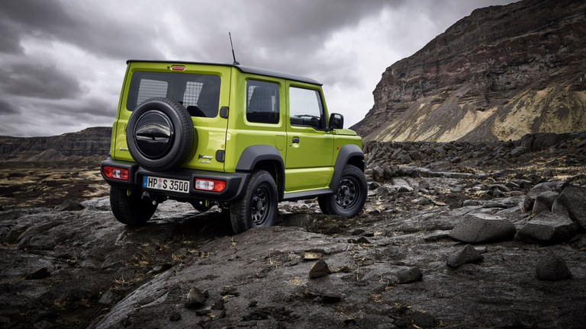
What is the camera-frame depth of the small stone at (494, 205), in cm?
593.8
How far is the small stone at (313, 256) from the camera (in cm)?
384.2
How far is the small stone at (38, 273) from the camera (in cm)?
401.2
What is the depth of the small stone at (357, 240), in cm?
443.8
